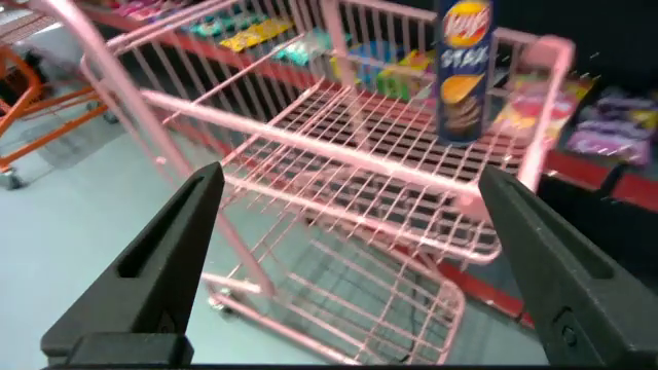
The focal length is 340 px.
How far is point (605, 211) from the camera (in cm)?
61.1
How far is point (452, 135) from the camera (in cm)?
44.8
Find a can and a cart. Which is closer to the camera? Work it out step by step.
Can: pixel (464, 71), depth: about 38.8 cm
Cart: pixel (339, 154), depth: about 28.1 cm
Compare the depths: 28.1 < 38.8
Closer to the camera: cart
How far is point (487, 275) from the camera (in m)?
0.86
